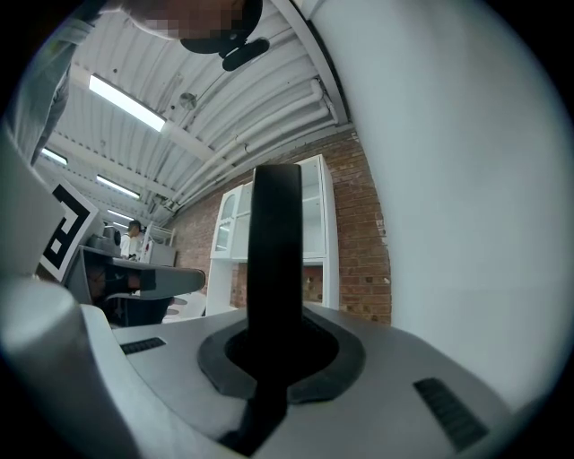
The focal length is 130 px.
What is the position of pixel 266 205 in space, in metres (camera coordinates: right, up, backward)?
(-0.011, 0.013, -0.068)

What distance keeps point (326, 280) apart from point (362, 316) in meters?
0.423

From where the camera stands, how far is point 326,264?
0.582 meters

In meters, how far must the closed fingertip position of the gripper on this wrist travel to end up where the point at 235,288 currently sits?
1.346

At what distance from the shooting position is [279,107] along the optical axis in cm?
122.1

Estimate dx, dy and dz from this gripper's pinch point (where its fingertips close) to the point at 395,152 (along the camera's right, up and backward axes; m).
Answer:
(0.358, 0.307, -0.225)

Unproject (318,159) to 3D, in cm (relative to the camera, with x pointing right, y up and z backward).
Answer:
(20.1, 46.0, -78.9)

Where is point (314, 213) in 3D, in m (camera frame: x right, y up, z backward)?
(0.179, 0.116, -0.881)

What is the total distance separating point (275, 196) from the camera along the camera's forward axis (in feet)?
0.224

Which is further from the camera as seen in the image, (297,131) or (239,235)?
(297,131)

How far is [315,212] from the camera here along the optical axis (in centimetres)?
85.1

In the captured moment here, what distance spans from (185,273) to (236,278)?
1.301 meters

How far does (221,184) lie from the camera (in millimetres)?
2061

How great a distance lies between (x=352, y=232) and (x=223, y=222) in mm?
1011

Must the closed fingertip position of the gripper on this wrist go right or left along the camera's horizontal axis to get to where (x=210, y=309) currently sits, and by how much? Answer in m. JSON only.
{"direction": "left", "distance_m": 0.635}

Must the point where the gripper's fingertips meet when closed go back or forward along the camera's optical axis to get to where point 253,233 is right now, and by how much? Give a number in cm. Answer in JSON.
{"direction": "back", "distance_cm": 3.8}

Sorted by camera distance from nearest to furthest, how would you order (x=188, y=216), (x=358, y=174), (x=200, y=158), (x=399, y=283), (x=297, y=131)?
1. (x=399, y=283)
2. (x=358, y=174)
3. (x=297, y=131)
4. (x=200, y=158)
5. (x=188, y=216)

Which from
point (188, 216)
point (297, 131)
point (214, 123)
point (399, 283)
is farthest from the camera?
point (188, 216)

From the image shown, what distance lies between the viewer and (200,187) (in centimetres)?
206.5

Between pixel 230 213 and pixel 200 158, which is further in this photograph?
pixel 200 158

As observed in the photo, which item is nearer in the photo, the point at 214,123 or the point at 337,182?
the point at 337,182

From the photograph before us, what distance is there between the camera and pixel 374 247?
75.8 centimetres

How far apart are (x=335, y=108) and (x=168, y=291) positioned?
5.546 ft

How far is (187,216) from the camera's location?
2.562 m

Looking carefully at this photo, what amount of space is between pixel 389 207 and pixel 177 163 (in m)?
3.093

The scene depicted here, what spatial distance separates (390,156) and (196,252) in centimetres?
239.5

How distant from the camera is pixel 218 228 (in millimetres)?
1123
